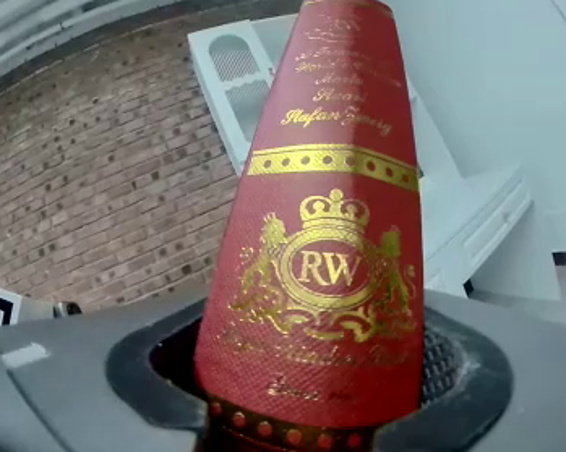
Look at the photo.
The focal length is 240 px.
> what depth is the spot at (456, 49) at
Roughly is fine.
93 cm
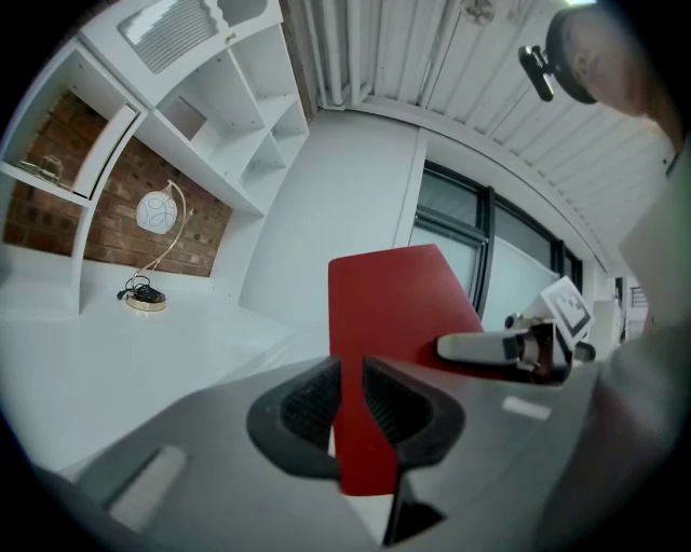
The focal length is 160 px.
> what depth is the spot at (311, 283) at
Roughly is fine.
109 cm
